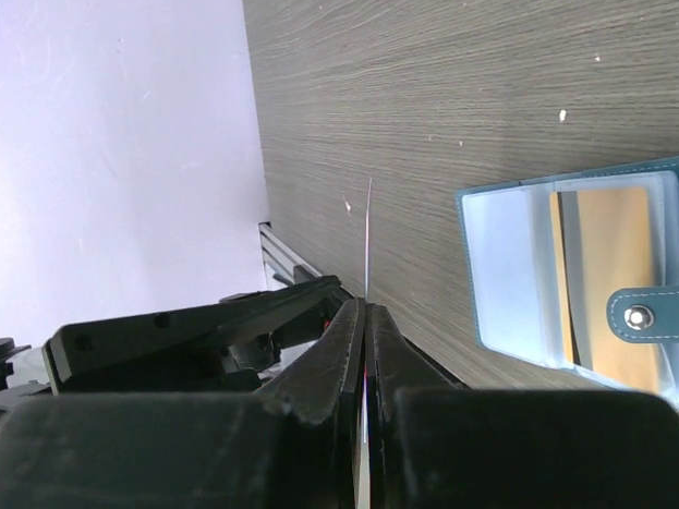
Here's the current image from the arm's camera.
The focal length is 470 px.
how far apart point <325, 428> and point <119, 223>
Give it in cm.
About 79 centimetres, straight-line.

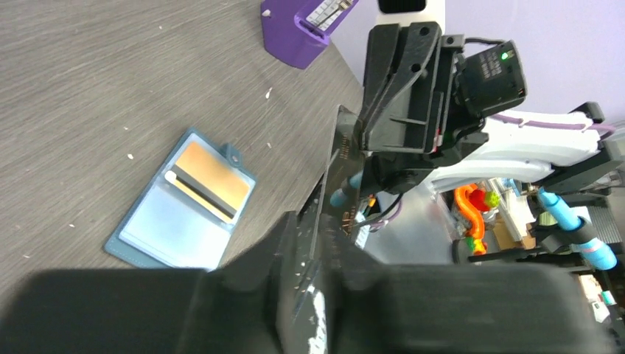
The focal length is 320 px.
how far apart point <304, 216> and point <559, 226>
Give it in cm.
About 55 centimetres, straight-line.

